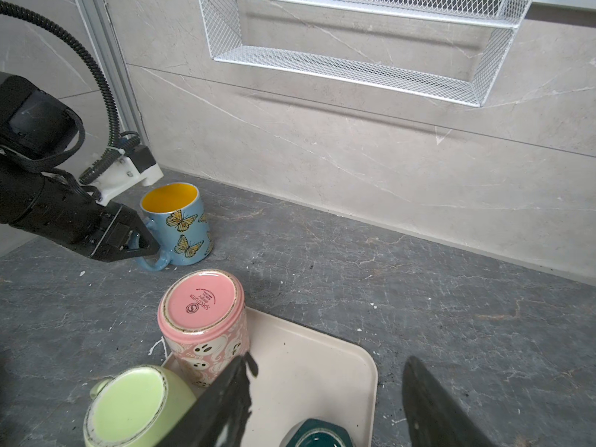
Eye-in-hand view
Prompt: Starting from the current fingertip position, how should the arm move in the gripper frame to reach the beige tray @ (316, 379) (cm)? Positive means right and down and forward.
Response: [-1.0, +23.8, +15.0]

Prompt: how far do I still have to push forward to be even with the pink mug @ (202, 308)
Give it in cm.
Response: 14.4

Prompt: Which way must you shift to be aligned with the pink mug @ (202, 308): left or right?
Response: left

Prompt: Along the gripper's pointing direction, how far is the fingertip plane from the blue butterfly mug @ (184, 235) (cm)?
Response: 29.9

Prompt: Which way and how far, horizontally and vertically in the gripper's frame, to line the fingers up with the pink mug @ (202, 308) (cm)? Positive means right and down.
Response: [-13.1, +11.1]

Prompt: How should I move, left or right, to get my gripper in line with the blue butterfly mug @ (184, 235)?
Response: left

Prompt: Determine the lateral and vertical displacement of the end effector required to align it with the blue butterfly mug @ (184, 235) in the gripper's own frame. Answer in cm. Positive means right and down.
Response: [-22.6, +11.3]

